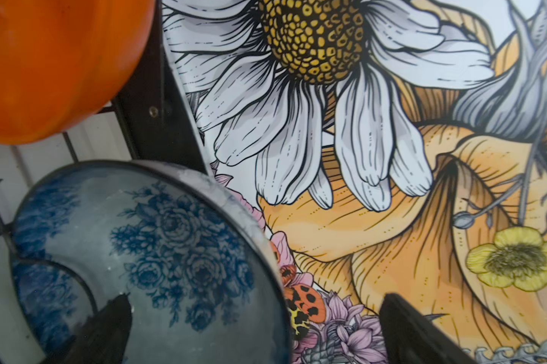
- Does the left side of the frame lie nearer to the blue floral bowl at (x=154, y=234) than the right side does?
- yes
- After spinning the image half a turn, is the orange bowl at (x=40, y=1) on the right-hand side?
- yes
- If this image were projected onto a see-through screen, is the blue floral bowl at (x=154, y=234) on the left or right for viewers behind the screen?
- right
